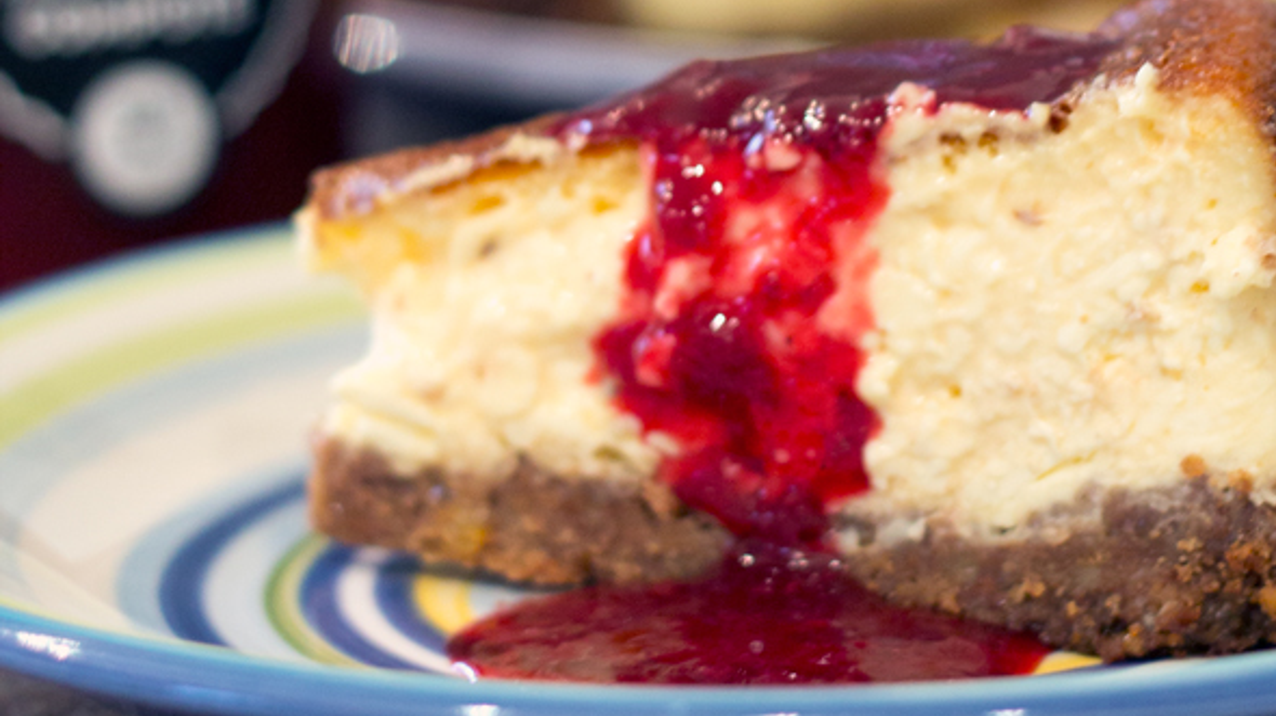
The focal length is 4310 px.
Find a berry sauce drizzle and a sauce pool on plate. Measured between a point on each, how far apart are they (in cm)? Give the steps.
Berry sauce drizzle: at (768, 368), depth ≈ 46.8 cm
Sauce pool on plate: at (738, 632), depth ≈ 45.0 cm
Difference in the image plane ≈ 2.6 cm
Depth difference = 46.8 − 45.0 = 1.8 cm
Total distance = √(difference in the image plane² + depth difference²) = √(2.6² + 1.8²) = 3.2 cm
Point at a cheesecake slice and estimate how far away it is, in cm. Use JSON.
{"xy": [881, 327], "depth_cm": 46.4}
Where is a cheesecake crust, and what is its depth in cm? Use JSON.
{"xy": [1013, 578], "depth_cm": 45.8}
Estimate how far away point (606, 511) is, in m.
0.475
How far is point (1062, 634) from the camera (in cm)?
45.6
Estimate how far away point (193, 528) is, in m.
0.475
